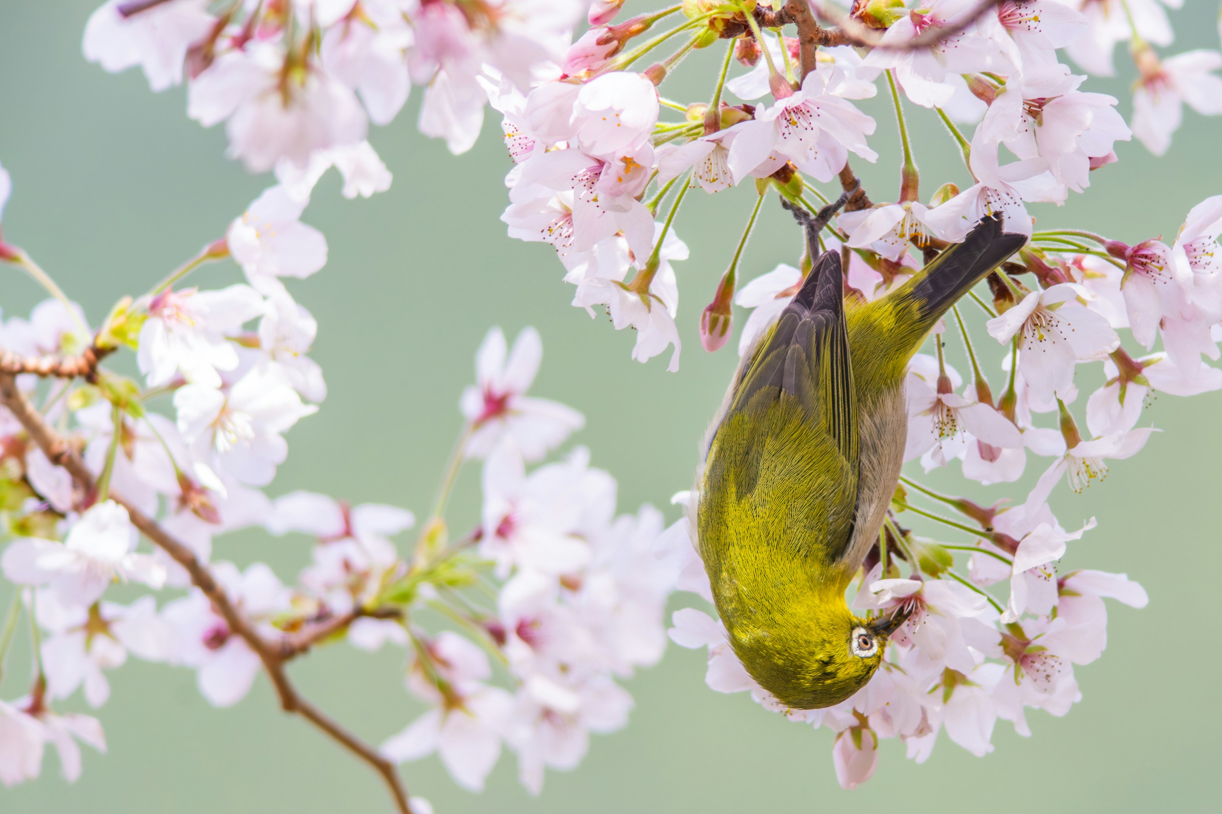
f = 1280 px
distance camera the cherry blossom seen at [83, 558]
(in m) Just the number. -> 0.28
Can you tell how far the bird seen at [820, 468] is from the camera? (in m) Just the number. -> 0.30
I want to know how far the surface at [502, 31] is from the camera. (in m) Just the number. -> 0.21
